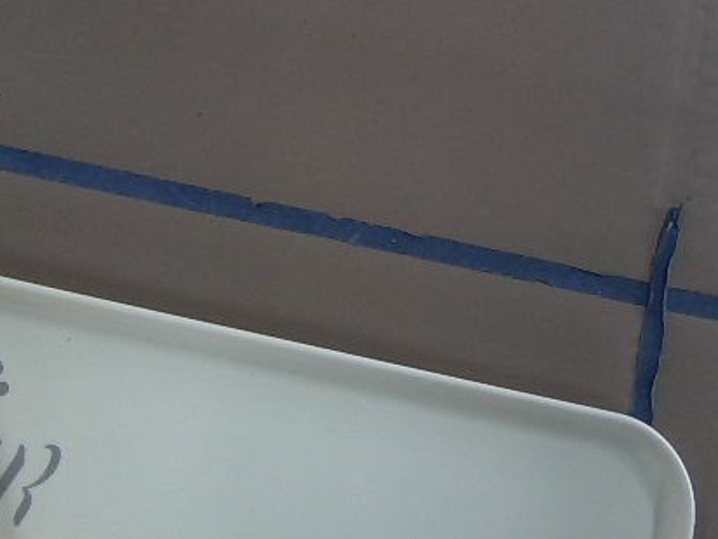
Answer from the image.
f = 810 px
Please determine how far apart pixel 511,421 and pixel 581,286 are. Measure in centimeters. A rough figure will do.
6 centimeters
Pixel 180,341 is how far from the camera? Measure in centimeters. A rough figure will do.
32 centimeters
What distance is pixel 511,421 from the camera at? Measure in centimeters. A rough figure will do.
31 centimeters
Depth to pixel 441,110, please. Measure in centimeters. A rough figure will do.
33 centimeters
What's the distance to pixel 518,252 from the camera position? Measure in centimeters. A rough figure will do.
32 centimeters
